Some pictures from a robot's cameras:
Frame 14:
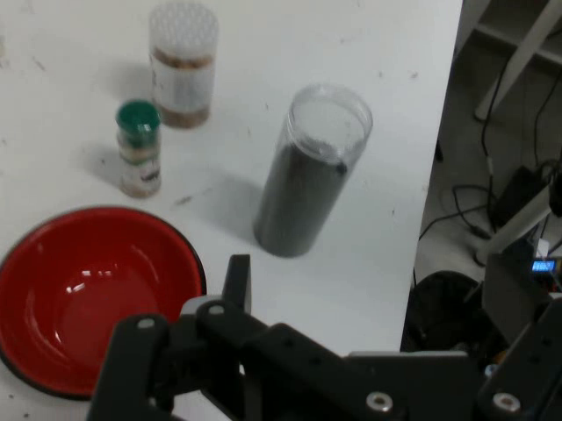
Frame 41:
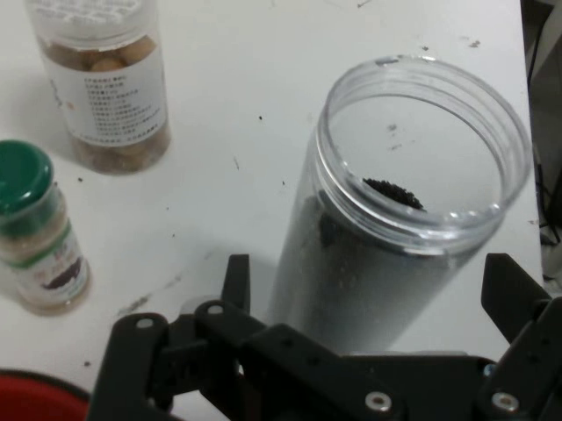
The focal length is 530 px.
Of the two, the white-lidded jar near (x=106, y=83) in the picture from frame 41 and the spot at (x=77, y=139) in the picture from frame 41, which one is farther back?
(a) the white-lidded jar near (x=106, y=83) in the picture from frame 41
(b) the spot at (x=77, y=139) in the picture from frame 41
b
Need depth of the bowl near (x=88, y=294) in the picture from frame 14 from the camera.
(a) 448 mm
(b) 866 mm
a
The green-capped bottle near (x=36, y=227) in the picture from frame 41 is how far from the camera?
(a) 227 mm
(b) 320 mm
a
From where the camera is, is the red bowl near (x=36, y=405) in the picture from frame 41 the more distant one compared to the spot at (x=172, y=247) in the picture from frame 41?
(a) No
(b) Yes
a
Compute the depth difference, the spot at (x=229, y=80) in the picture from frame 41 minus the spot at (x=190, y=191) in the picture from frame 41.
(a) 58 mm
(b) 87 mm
a
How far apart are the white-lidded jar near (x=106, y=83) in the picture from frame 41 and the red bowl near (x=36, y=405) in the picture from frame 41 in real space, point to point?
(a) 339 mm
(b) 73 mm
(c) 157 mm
c
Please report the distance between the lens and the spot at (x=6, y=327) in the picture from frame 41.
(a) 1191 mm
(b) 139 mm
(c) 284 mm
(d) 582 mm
c
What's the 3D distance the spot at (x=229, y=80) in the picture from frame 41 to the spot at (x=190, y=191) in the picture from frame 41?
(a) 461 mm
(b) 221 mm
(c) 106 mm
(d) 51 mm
c
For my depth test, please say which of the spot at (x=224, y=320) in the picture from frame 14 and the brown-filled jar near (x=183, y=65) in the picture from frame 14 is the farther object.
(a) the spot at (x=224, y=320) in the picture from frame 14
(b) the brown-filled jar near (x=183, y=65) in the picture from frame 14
b
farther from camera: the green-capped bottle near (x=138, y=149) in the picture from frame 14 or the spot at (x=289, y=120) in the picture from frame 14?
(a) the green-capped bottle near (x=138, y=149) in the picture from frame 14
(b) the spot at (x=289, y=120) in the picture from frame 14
a
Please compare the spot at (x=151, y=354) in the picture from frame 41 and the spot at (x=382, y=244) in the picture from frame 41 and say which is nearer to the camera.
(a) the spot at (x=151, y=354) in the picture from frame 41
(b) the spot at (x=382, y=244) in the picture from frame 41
a
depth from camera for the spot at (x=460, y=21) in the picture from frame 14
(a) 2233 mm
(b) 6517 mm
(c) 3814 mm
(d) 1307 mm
d
